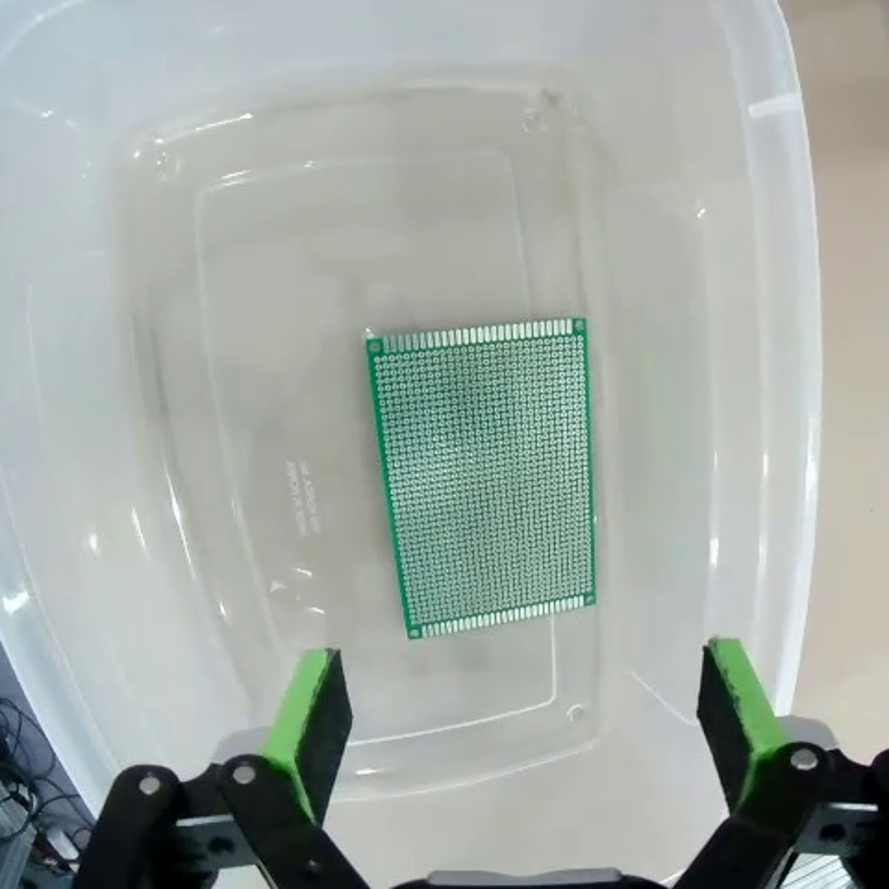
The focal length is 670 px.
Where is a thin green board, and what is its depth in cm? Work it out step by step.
Pixel: (482, 408)
Endpoints: (386, 489), (591, 467)
Span in pixels = √((591 - 386)² + (489 - 467)²) = 206 px
Actual span ≈ 7.8 cm
Depth = focal length × actual span / span in pixels = 670 × 7.8 / 206 = 25.4 cm
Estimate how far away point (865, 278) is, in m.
0.271
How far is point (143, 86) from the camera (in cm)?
17.8
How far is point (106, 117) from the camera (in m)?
0.178
